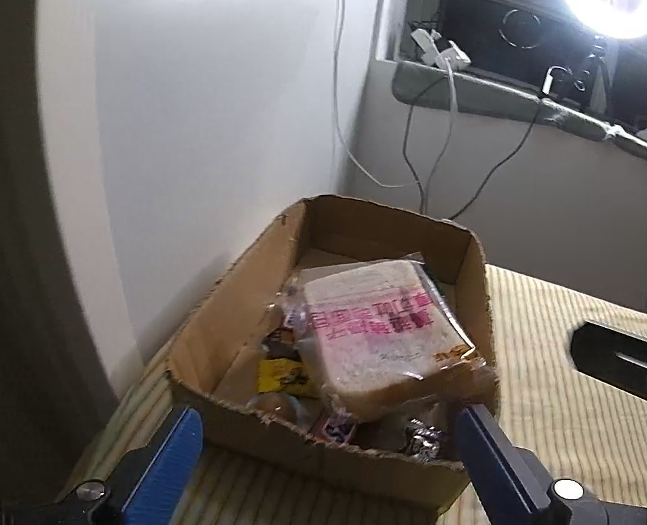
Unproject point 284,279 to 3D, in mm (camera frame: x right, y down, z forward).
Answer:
(-34, 15, 350)

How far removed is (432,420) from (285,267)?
18.4 centimetres

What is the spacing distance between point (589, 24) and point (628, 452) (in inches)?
32.76

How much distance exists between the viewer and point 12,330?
0.607 feet

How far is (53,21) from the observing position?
4.47 inches

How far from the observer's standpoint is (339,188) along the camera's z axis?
711 millimetres

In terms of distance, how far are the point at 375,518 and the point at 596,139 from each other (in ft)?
2.396

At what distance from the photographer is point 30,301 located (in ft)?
0.581

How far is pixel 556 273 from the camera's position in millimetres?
728

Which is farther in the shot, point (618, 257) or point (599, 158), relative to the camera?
point (618, 257)

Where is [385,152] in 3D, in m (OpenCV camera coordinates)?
(0.117, -0.212, 0.738)

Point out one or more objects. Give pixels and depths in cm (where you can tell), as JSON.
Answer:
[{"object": "cardboard box", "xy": [234, 295], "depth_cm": 26.1}, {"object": "window sill", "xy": [562, 113]}]

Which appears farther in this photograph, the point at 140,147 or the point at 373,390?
the point at 140,147

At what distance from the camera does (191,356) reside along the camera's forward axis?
212mm

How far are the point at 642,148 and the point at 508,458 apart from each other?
78.9 centimetres

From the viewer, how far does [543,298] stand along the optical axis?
0.387 meters

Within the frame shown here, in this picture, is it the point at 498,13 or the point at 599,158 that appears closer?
the point at 599,158

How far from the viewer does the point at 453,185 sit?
2.379 ft
